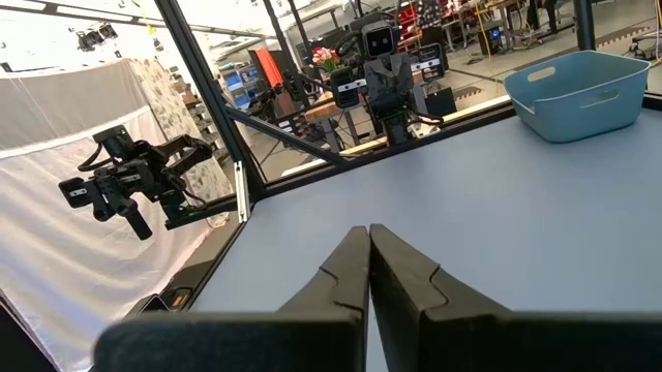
**Question:** Distance of point x=550, y=138 from the lens? Spell it out.
**Answer:** fifty-two centimetres

**Question:** What depth does the camera see point x=232, y=277 at? Spell it out.
**Answer:** fifty-three centimetres

**Question:** Give me the range from the camera to point x=633, y=280. Spell it out.
**Answer:** twenty-seven centimetres

**Question:** Tell me if point x=444, y=143 is nearer to the camera than 97 centimetres. Write 1 for yes and 0 for no.
**Answer:** 1

**Question:** Next, the distance between point x=633, y=280 and point x=611, y=173. Spell it out.
**Answer:** nineteen centimetres

**Question:** Estimate, in the real 3D scene, the distance from point x=550, y=138 to point x=444, y=143. Spell it out.
**Answer:** twenty centimetres

**Question:** How far off is point x=295, y=337 from whoever took this picture? Spell it out.
**Answer:** three centimetres

**Question:** Point x=232, y=277 is how far from point x=362, y=268? Spell it out.
**Answer:** fifty centimetres

